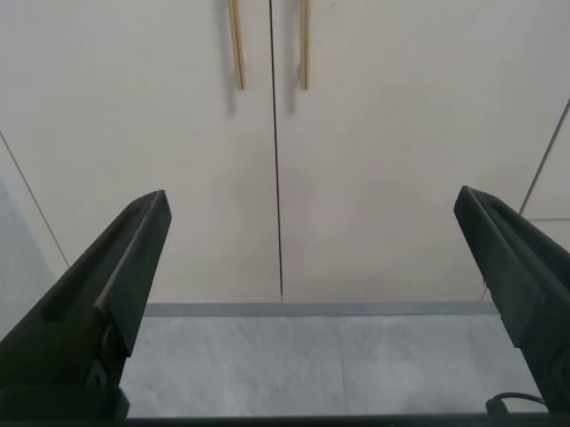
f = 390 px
[request] pixel <126, 191> or pixel <346, 356> nearer to camera
[reply] pixel <126, 191>
[request] Quick one: pixel <462, 260> nearer the lens than pixel <461, 348>? Write 1 for yes and 0 for no.
[reply] 1
[request] what is distance of pixel <76, 166> to the camera
Use cm. No need to be exact. Just the number.
[reply] 58
